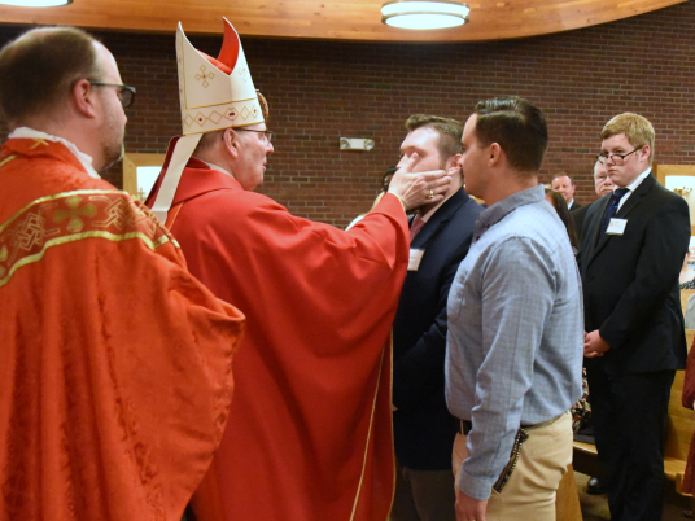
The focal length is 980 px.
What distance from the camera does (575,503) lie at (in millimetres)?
3684

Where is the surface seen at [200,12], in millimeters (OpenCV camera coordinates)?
(-1294, -2195, 8867)

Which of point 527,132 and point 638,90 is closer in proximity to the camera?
point 527,132

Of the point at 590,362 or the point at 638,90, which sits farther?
the point at 638,90

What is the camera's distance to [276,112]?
402 inches

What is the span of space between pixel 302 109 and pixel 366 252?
826 cm

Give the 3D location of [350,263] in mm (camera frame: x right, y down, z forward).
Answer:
(8, 8, 2239)

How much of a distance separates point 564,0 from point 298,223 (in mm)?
8700

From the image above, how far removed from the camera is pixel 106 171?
32.2 feet

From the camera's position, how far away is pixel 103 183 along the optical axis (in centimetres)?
187

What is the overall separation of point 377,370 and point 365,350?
98 mm

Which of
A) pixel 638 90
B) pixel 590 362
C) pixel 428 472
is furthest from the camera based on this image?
pixel 638 90

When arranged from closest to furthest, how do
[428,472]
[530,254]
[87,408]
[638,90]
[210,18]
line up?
[87,408]
[530,254]
[428,472]
[210,18]
[638,90]

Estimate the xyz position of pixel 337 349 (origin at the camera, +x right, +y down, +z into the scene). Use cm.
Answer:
(-2, 21, 227)

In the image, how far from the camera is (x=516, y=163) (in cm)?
233

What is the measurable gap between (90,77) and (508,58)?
9488mm

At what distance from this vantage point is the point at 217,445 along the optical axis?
185 centimetres

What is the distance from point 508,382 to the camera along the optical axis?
2.13 metres

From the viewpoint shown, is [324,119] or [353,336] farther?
[324,119]

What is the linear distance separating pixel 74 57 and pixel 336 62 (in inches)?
343

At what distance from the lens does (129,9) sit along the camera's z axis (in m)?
8.78

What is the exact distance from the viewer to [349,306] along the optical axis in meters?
2.26

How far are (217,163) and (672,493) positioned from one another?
3169 mm
